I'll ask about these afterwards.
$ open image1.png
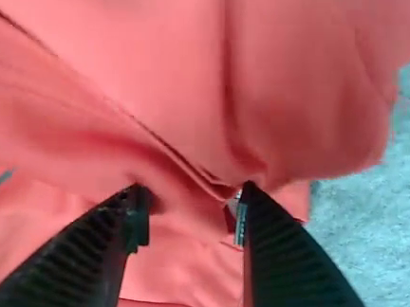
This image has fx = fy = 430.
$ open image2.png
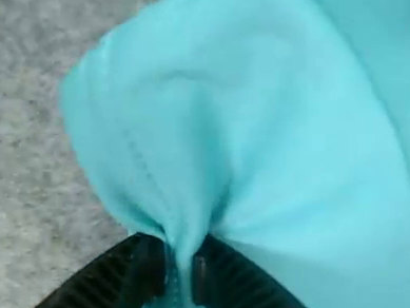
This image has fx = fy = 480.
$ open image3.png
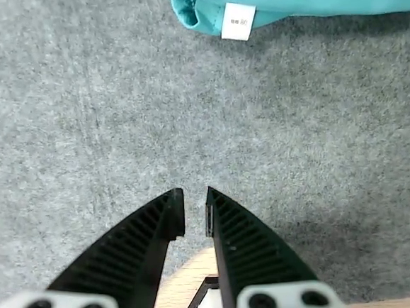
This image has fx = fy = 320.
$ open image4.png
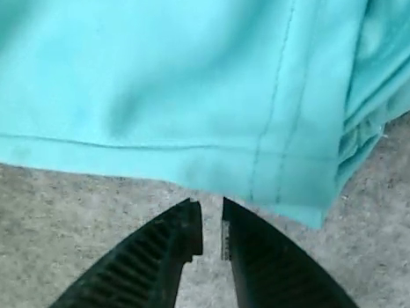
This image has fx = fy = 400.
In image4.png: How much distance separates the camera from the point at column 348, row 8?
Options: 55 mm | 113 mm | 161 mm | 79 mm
113 mm
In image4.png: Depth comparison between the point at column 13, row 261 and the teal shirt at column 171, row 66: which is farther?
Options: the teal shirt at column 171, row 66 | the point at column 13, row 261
the point at column 13, row 261
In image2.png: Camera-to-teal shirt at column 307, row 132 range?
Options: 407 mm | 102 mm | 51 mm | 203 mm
102 mm
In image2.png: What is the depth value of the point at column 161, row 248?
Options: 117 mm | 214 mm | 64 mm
117 mm
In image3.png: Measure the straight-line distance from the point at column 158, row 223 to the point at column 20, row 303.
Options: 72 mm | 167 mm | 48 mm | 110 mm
48 mm
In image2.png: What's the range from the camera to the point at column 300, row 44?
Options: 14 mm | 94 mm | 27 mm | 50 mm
94 mm
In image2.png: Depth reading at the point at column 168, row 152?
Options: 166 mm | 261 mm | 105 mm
105 mm
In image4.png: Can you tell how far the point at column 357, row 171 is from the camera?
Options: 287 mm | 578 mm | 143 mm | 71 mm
143 mm
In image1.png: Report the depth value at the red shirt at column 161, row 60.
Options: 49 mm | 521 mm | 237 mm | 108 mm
108 mm
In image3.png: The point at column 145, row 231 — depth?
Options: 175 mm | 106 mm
106 mm
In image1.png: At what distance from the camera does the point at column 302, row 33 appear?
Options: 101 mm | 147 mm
101 mm
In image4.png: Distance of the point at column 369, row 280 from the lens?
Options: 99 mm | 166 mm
166 mm
